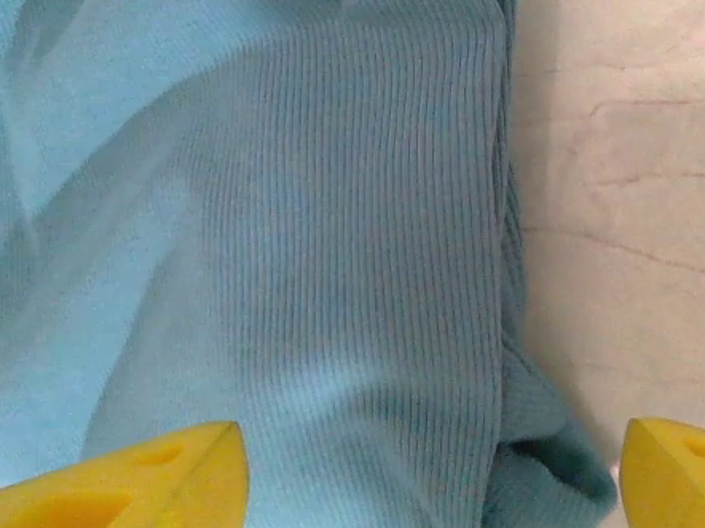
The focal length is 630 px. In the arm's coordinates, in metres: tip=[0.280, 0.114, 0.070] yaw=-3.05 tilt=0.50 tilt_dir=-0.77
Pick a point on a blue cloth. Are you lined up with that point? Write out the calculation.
Blue cloth: at (217, 187)
Where the gripper would land: (484, 383)
Offset right in the picture ≈ -0.061 m
Offset up in the picture ≈ 0.038 m
Picture right, in the arm's axes = (cos(yaw), sin(yaw)) = (cos(-3.05), sin(-3.05)) = (-0.996, -0.091)
Picture up, in the arm's axes = (-sin(yaw), cos(yaw)) = (0.091, -0.996)
Move = offset right × picture right + offset up × picture up = -0.061 × (-0.996, -0.091) + 0.038 × (0.091, -0.996) = (0.064, -0.032) m
New position = tip + move = (0.280, 0.114) + (0.064, -0.032) = (0.344, 0.082) m
Distance to move = √(0.064² + (-0.032)²) = 0.072 m
Lined up (within 0.02 m)? 0.072 ≥ 0.02, so no
